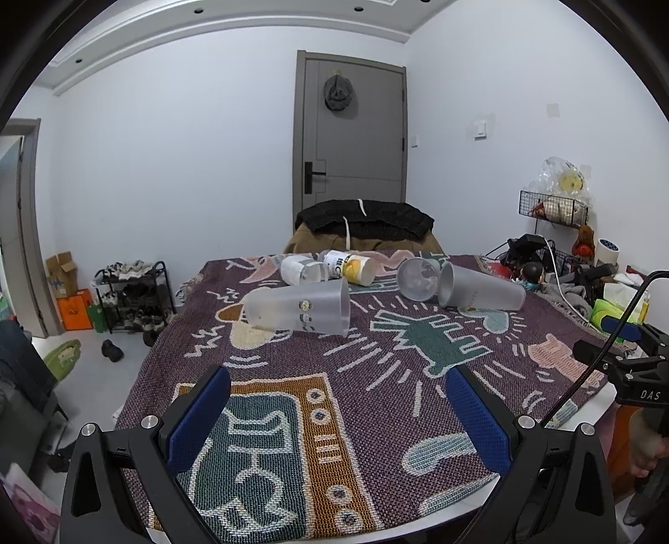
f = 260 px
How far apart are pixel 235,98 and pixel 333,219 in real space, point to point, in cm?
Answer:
141 centimetres
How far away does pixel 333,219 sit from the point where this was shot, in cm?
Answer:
89 centimetres
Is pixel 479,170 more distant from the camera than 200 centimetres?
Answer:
no
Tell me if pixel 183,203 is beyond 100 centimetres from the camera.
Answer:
yes
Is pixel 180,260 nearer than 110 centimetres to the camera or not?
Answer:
no
